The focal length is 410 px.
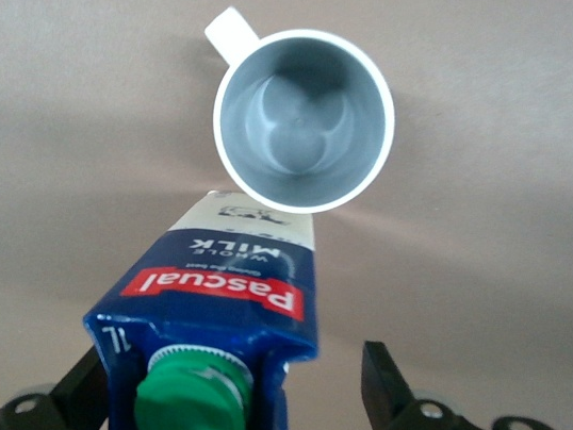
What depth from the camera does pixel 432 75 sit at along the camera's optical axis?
0.884 ft

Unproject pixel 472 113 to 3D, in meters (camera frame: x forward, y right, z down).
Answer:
(0.274, 0.122, -0.067)

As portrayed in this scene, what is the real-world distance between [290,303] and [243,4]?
0.213 meters

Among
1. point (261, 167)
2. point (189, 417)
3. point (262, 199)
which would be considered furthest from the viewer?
point (261, 167)

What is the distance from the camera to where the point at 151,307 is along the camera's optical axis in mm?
117

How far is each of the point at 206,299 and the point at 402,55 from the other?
21.6cm

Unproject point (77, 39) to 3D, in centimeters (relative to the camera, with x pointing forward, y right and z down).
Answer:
(26.9, -14.2, -11.9)

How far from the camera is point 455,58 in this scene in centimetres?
26.7

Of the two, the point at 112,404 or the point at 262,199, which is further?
the point at 262,199

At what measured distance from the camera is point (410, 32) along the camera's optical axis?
0.865ft

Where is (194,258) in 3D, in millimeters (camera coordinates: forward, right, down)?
(150, -34, 16)

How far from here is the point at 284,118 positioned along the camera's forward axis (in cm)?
27.5

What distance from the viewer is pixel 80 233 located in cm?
30.1

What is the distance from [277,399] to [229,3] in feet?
0.788

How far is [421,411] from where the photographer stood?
0.109 meters

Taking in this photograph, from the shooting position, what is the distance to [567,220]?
0.289 m

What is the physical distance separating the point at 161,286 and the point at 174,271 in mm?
11

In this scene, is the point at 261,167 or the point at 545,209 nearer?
the point at 261,167

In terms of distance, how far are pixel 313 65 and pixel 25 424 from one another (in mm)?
222

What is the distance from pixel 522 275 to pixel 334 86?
7.40 inches

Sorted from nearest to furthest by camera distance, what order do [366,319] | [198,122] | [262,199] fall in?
[262,199], [198,122], [366,319]

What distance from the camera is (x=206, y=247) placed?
16.1 cm

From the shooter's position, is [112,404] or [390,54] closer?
[112,404]
